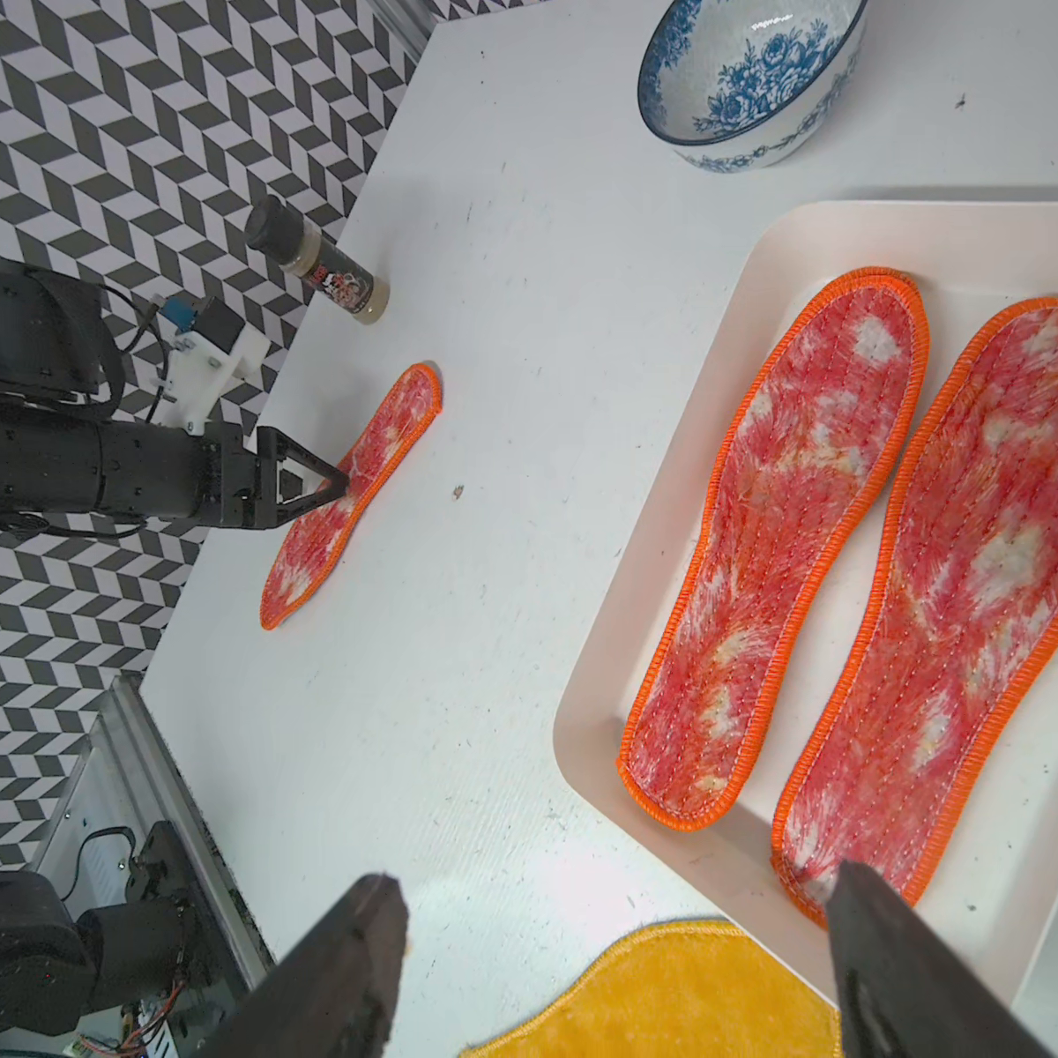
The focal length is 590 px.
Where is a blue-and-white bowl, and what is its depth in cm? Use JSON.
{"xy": [744, 63], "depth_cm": 34.2}
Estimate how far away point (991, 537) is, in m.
0.222
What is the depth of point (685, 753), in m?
0.256
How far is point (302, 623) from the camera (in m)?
0.474
